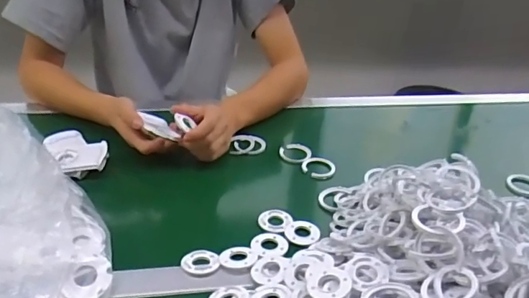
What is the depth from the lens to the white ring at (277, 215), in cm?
63.6
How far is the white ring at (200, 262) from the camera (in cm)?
56.1
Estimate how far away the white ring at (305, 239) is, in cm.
61.4
